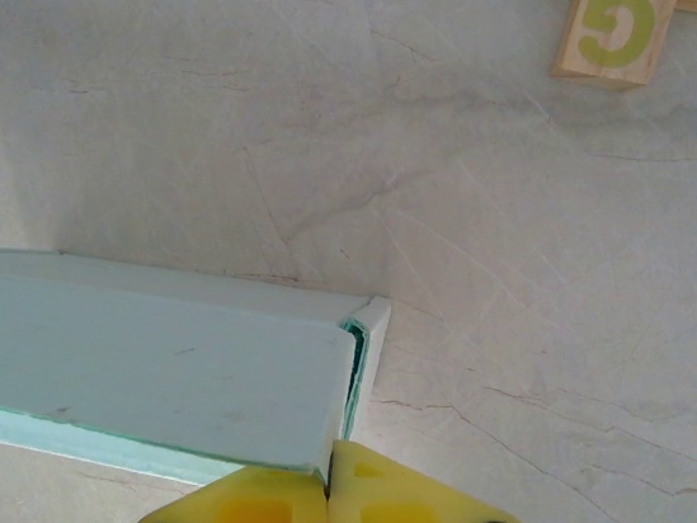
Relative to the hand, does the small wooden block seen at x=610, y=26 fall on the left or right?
Right, no doubt.

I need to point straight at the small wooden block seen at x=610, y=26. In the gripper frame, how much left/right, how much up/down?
Shift 95 mm right and 77 mm up.

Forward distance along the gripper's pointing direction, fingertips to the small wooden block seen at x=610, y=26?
About 118 mm.

